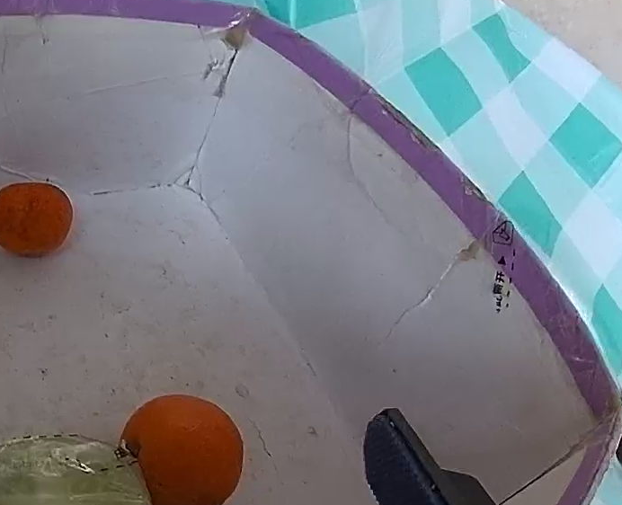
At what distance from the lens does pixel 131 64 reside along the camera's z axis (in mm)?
249

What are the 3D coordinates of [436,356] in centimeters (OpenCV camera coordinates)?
(5.3, 4.1, 22.2)

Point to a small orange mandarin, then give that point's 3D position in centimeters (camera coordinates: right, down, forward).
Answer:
(31, 217), at (-12.6, -1.7, 22.8)

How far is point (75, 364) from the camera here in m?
0.214

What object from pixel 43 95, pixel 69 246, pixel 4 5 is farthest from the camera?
pixel 69 246

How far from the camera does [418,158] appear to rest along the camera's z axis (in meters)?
0.226

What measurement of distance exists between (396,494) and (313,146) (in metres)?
0.190

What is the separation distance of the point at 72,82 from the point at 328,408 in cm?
19.8

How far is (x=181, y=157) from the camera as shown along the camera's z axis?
0.309 metres

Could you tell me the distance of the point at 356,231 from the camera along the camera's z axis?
0.822ft

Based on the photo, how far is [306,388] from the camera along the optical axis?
0.846 feet

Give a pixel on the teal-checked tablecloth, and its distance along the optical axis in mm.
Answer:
[617, 181], 441 mm

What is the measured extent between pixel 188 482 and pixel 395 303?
0.380ft

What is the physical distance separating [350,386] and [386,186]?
0.302 feet

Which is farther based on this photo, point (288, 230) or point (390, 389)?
point (288, 230)

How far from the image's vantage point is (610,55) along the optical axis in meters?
0.762

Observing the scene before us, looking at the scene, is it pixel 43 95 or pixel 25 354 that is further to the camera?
pixel 43 95

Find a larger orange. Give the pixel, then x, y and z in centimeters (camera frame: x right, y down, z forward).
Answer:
(186, 456), at (-3.9, 6.6, 16.9)

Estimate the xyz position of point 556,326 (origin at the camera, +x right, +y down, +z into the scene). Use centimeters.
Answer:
(8.8, 2.4, 18.2)

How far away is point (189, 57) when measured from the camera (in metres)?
0.262
